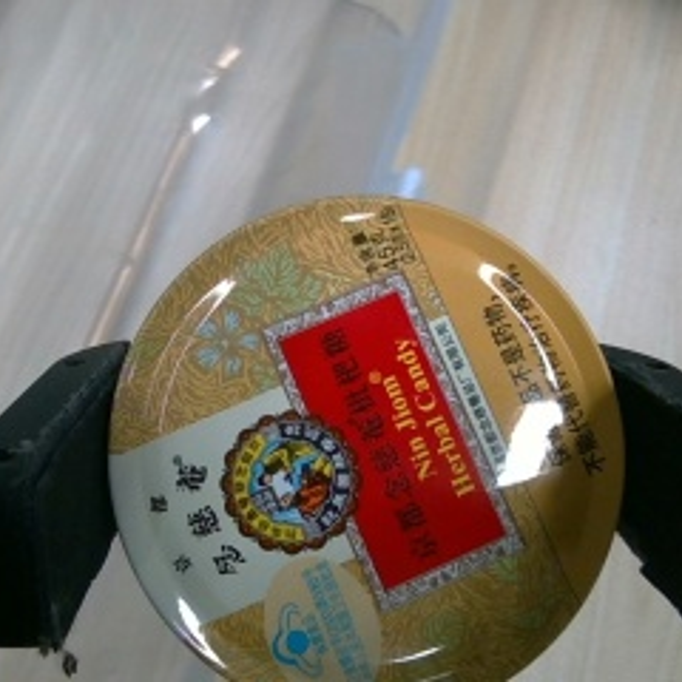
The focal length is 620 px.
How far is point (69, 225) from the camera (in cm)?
24.0
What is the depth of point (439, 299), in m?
0.079
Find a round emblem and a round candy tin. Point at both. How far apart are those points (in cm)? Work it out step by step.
Round emblem: at (291, 478), depth ≈ 7.7 cm
Round candy tin: at (365, 461), depth ≈ 7.7 cm
Difference in the image plane ≈ 0.9 cm
Depth difference = 7.7 − 7.7 = 0.0 cm
Straight-line distance = √(difference in the image plane² + depth difference²) = √(0.9² + 0.0²) = 0.9 cm
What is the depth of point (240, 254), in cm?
8.0
